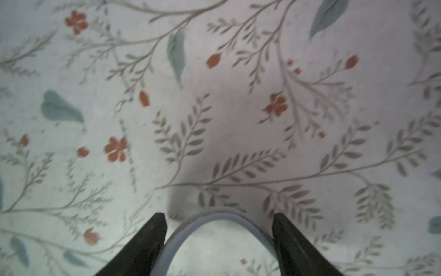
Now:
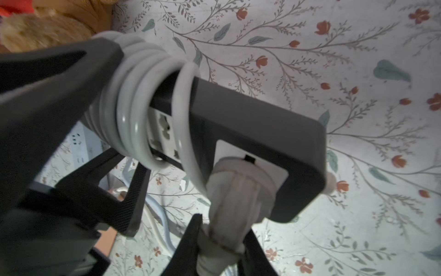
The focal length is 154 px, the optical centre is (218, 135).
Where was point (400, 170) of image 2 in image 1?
[94, 248]
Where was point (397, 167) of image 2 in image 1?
[91, 245]
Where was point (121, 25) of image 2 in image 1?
out of view
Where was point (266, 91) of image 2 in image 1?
out of view
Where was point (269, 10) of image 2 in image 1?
out of view
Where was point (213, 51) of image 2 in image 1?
out of view
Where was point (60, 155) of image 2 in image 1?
out of view
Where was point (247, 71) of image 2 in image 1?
out of view
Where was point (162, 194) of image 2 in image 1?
out of view
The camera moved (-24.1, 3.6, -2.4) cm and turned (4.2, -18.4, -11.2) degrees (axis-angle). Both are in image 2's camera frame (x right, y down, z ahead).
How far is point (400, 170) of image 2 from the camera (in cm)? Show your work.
Match in image 1: (94, 248)
Lens distortion: small, but non-square pixels can throw off triangulation
Estimated depth ≈ 15.1 cm
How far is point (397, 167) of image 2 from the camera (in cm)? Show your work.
Match in image 1: (91, 245)
Lens distortion: small, but non-square pixels can throw off triangulation
Estimated depth ≈ 15.2 cm
